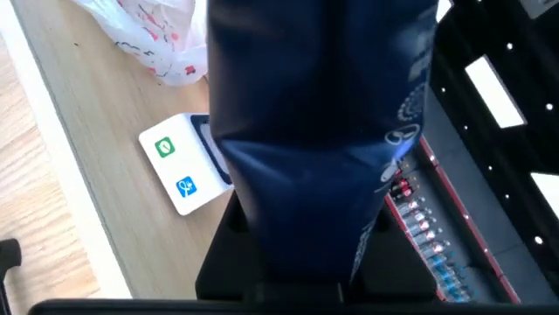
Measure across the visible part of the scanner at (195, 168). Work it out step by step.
True span ~ 9.3 cm
Edge pixels: (168, 118), (211, 198)
Span in the image = sqrt((211 - 168)**2 + (198 - 118)**2) = 91 px
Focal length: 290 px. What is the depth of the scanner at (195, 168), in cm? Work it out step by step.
Depth = focal length * true span / span in the image = 290 * 9.3 / 91 = 29.6 cm
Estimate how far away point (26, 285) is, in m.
0.221
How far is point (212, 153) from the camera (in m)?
0.308
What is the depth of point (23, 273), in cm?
22.1
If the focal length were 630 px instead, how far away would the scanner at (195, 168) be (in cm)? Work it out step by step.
Depth = focal length * true span / span in the image = 630 * 9.3 / 91 = 64.4 cm
